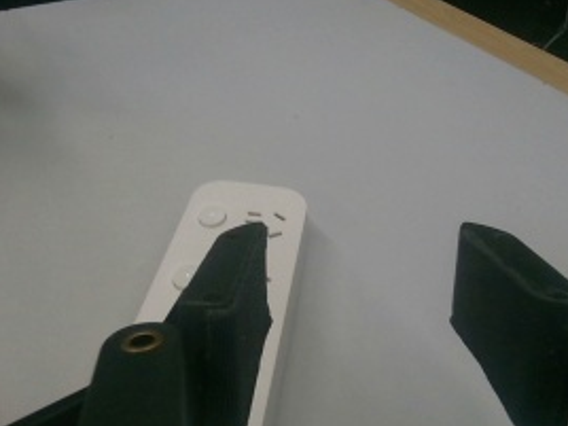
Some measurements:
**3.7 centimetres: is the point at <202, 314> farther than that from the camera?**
yep

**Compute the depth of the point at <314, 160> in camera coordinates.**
0.35 metres

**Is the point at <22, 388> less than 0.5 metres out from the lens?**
yep

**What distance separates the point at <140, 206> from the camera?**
0.31 metres

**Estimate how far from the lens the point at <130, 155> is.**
0.35 metres

